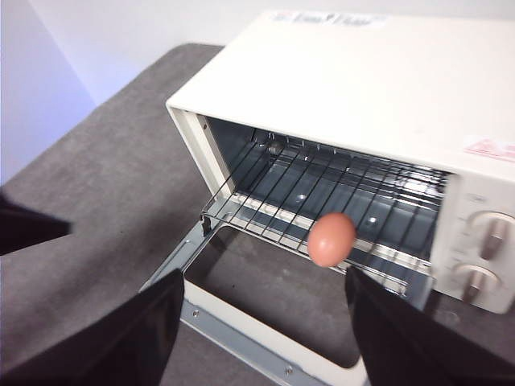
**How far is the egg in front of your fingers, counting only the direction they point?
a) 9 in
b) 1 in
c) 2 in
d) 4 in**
a)

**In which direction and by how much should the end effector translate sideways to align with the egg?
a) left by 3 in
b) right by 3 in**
b)

